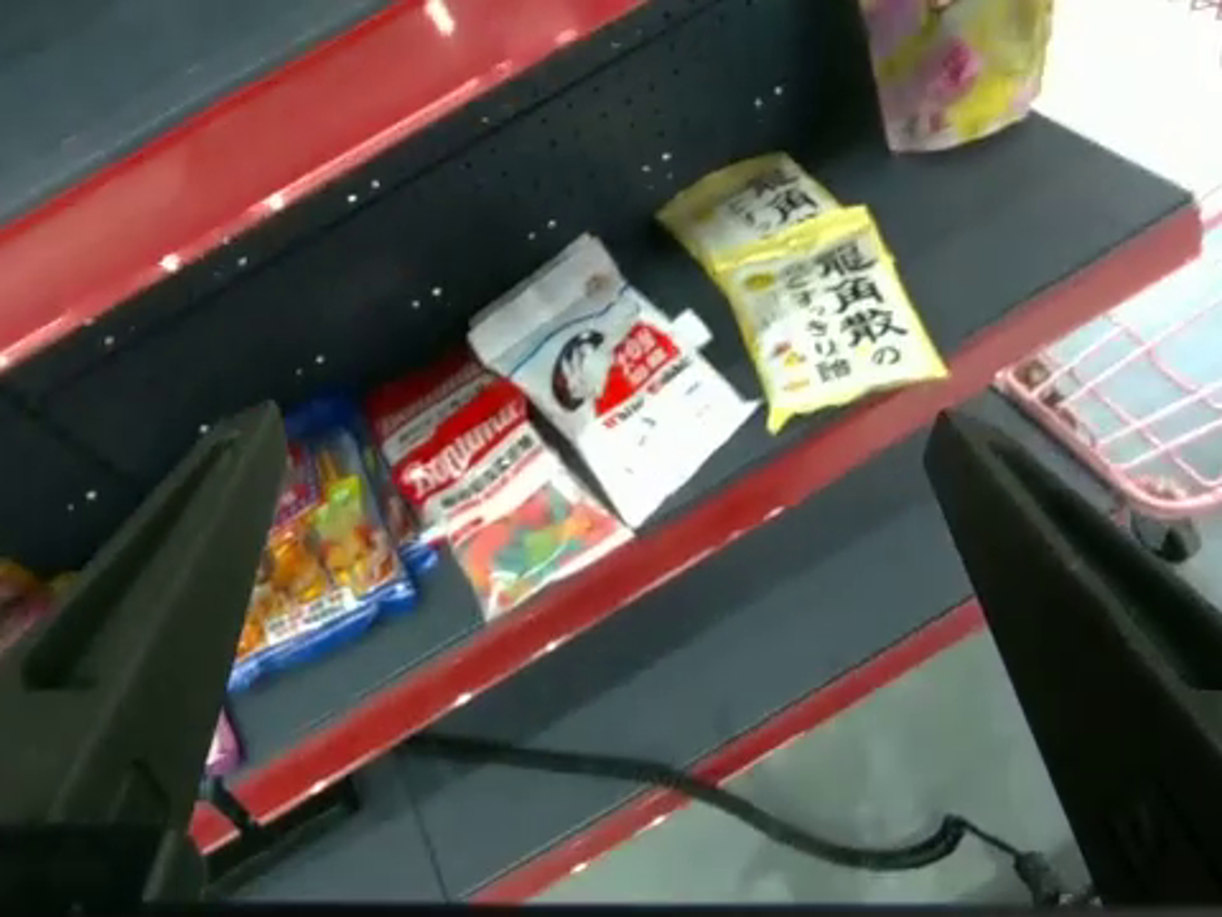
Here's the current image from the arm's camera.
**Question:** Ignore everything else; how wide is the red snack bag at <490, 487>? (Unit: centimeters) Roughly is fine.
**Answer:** Approximately 11 centimeters

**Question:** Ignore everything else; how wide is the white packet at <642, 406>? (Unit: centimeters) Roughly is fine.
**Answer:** Approximately 13 centimeters

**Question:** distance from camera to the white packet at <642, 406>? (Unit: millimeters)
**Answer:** Approximately 655 millimeters

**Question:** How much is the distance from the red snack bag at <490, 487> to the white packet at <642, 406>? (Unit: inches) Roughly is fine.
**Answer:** Approximately 5 inches

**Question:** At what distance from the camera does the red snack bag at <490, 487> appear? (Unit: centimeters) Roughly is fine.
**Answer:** Approximately 65 centimeters

